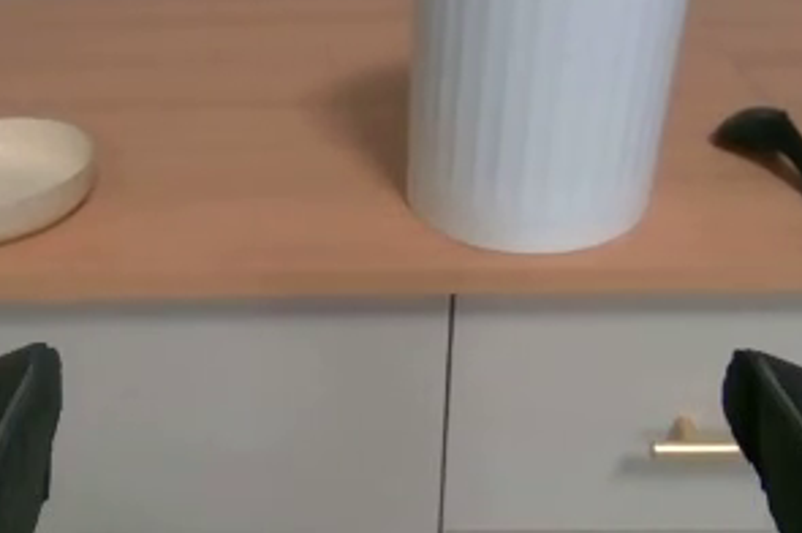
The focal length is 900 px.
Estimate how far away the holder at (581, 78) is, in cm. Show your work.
Real size ≈ 13.1 cm
Endpoints: (413, 73), (673, 82)
Size in the image = √((673 − 413)² + (82 − 73)²) = 260 px
Distance from the camera = focal length × real size ÷ size in the image = 900 × 13.1 ÷ 260 = 45.3 cm
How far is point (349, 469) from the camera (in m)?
0.595
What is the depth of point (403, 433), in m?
0.573
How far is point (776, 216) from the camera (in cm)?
51.0
